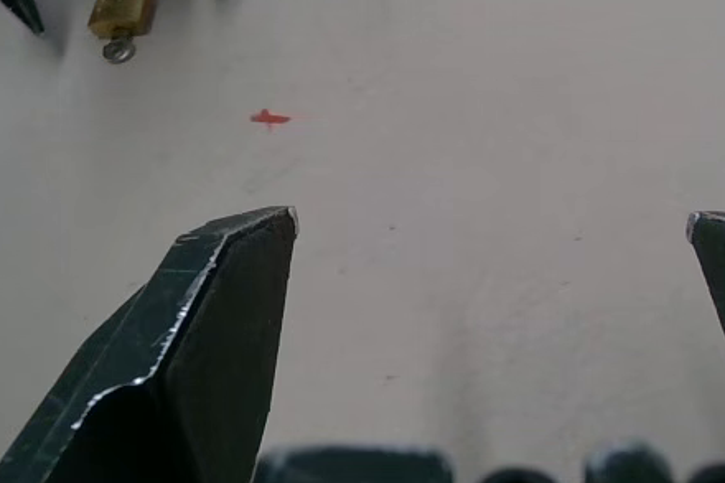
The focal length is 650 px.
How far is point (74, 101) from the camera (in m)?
0.259
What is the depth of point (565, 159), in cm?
23.1
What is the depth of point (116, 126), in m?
0.251
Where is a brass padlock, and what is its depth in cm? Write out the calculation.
Location: (126, 7)
Endpoints: (96, 4), (150, 24)
Size in pixels = √((150 - 96)² + (24 - 4)²) = 58 px
True size ≈ 2.4 cm
Distance = focal length × true size / size in pixels = 650 × 2.4 / 58 = 26.9 cm
